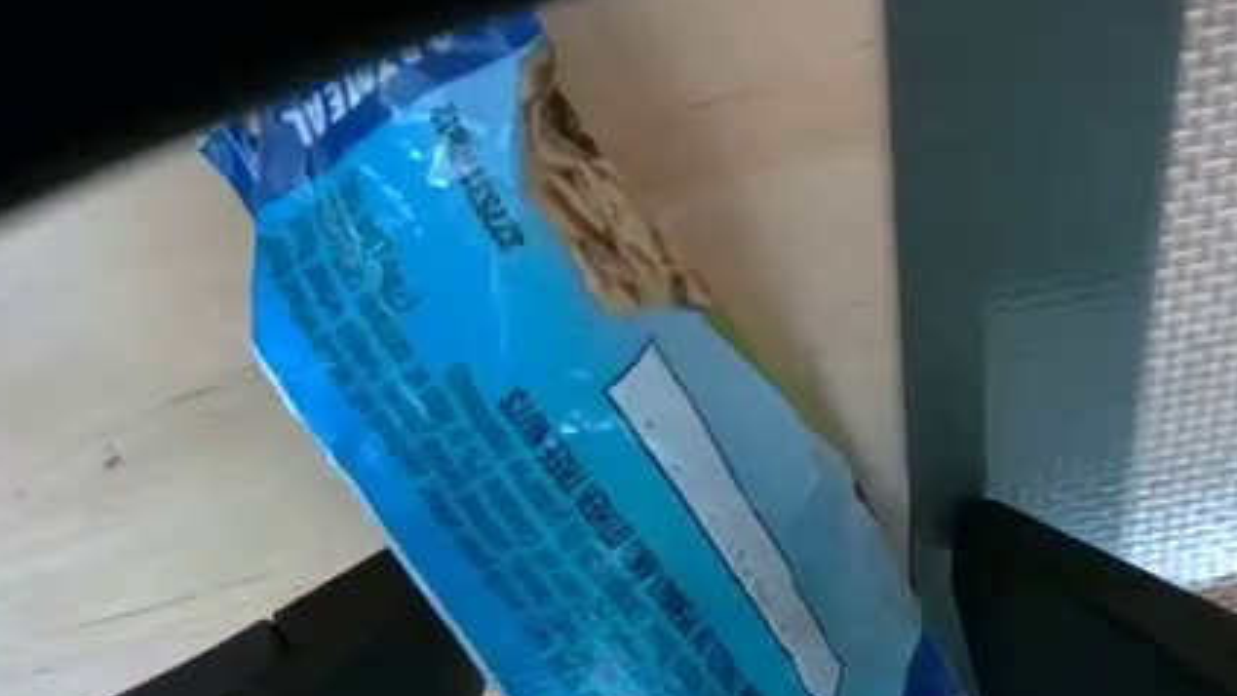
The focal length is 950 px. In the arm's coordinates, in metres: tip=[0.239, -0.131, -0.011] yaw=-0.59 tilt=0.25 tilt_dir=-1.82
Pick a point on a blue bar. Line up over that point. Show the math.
Blue bar: pixel (615, 507)
Spot straight below the gripper: (735, 549)
Offset right in the picture ~ -0.014 m
Offset up in the picture ~ 0.025 m
Picture right, in the arm's axes = (cos(yaw), sin(yaw)) = (cos(-0.59), sin(-0.59)) = (0.831, -0.556)
Picture up, in the arm's axes = (-sin(yaw), cos(yaw)) = (0.556, 0.831)
Move = offset right * picture right + offset up * picture up = -0.014 * (0.831, -0.556) + 0.025 * (0.556, 0.831) = (0.002, 0.029) m
Goal = tip + move = (0.239, -0.131) + (0.002, 0.029) = (0.241, -0.102) m
Distance to move = sqrt(0.002**2 + 0.029**2) = 0.029 m
Lined up to begin with (within 0.02 m)? 0.029 >= 0.02, so no
